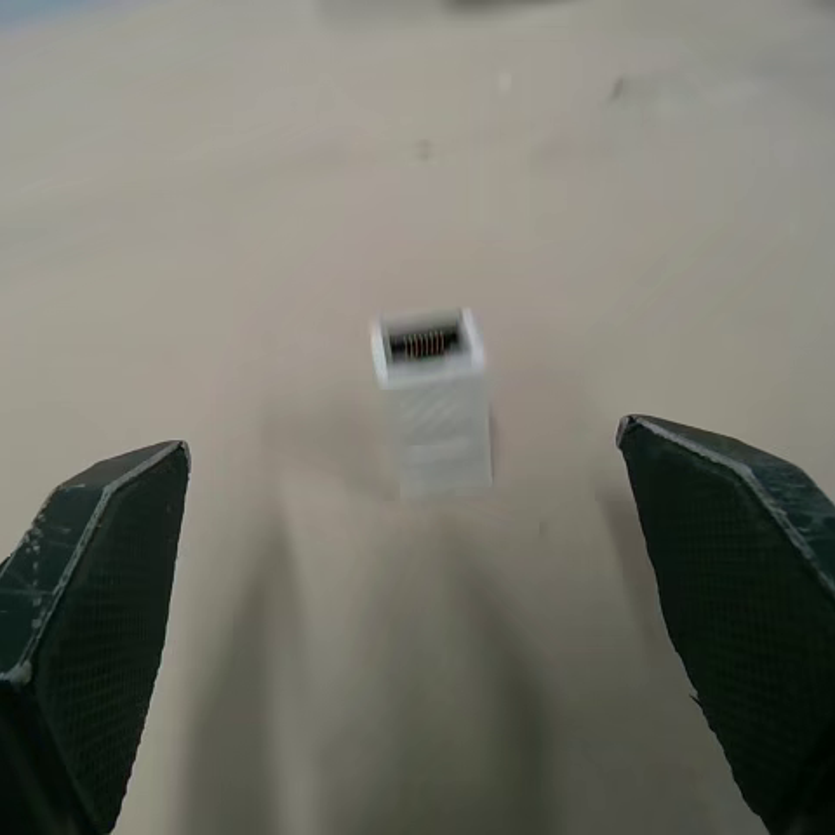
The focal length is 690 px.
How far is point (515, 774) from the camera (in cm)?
9.6
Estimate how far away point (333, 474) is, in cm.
14.2
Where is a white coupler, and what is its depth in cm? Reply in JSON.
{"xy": [432, 397], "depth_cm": 12.0}
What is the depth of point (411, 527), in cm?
13.0
